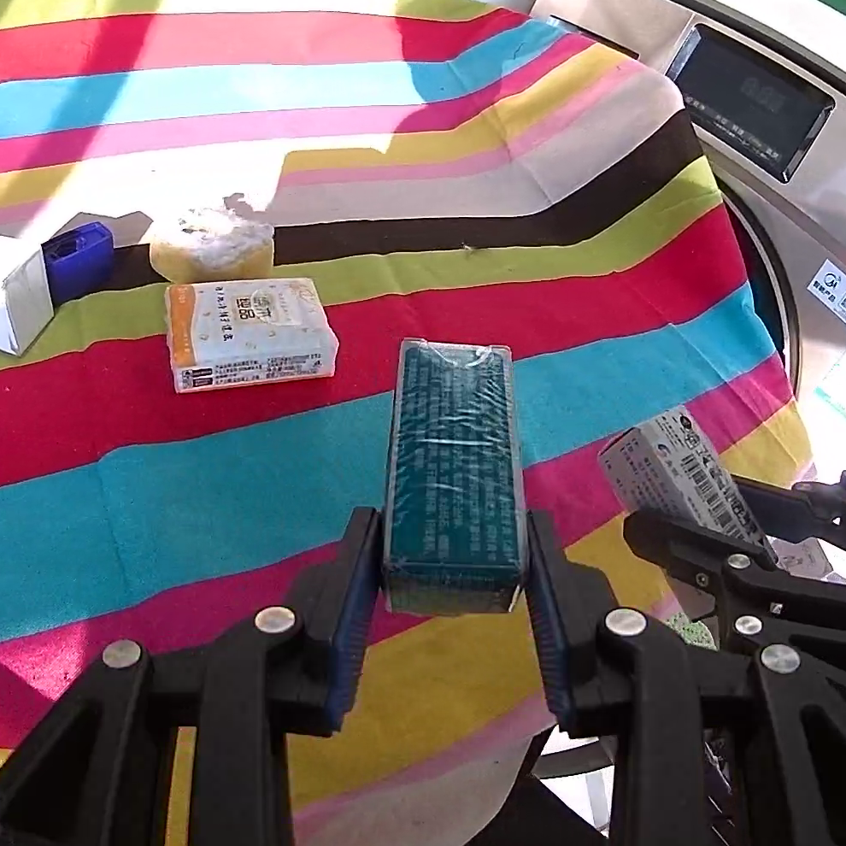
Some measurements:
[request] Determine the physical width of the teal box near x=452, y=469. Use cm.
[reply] 3.1
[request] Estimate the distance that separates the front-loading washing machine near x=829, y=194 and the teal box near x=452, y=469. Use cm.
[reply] 44.1
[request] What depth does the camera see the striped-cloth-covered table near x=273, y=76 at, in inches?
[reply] 15.8
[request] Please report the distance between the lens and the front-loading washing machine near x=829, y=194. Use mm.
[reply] 345
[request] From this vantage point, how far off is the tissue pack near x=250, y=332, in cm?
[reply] 20.9
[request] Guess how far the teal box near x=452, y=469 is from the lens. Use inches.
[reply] 4.8
